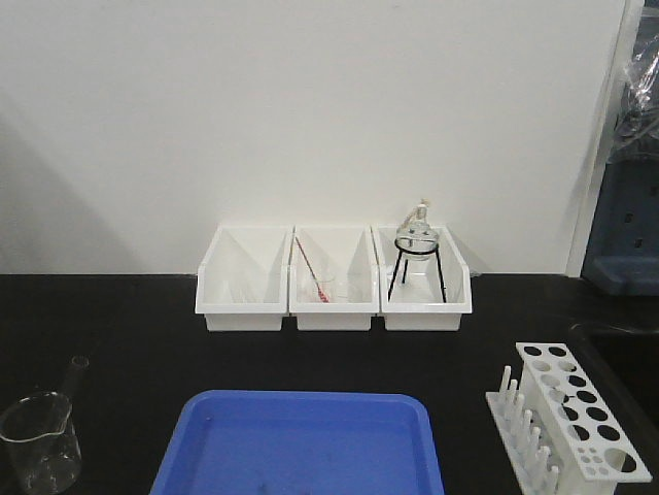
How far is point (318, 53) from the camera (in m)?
0.909
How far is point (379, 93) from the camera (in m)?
0.939
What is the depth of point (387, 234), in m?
1.038
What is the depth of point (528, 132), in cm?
97.9
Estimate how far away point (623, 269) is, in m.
1.014
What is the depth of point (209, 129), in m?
0.962
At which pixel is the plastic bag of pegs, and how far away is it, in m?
(636, 114), 0.867 m
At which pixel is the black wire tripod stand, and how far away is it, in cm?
(401, 252), 104.1 cm
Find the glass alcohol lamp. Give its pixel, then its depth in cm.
(417, 246), 94.8 cm
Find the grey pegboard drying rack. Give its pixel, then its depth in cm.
(629, 188), 98.2 cm
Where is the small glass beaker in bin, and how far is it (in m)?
(323, 290), 0.992 m
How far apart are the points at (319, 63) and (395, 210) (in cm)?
32.1
